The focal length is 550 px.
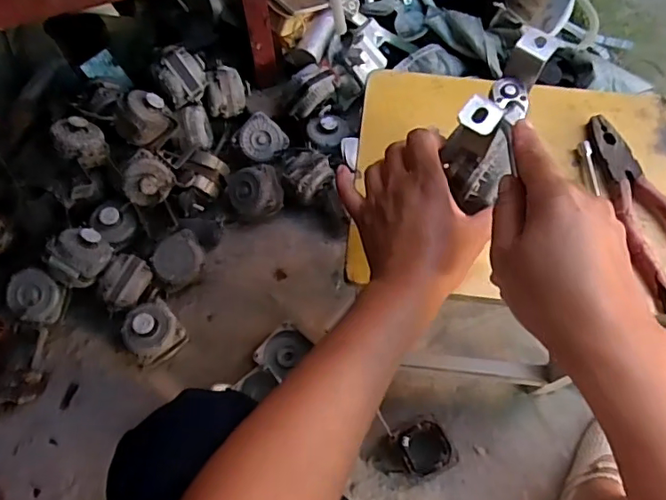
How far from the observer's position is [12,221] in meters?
0.817

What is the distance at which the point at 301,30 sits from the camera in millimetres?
978

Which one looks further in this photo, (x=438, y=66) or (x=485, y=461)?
(x=438, y=66)

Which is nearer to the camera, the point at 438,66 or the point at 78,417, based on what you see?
the point at 78,417

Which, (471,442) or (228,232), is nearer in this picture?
(471,442)

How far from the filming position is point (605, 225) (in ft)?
0.986

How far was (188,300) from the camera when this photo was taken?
0.914 meters

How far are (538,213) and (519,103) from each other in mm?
112

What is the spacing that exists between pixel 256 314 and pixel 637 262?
0.589m

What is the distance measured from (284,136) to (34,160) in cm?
41.0

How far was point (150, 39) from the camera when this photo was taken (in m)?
1.056

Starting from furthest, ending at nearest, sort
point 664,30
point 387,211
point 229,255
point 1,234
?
point 664,30 > point 229,255 > point 1,234 > point 387,211

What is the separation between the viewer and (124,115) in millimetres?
868

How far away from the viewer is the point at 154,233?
0.895 m

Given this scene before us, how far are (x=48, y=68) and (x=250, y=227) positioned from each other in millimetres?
439

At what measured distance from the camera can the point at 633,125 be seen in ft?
1.751

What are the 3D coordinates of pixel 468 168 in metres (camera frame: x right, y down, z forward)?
(0.104, -0.062, 0.418)

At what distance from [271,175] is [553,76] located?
567mm

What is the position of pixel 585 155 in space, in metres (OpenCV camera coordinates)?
(0.238, -0.089, 0.514)

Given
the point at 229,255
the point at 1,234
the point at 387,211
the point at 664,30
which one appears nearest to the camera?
the point at 387,211

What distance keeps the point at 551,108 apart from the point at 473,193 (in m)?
0.194

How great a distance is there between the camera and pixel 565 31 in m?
1.202

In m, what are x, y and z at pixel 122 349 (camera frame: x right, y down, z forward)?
(-0.337, 0.158, 0.871)
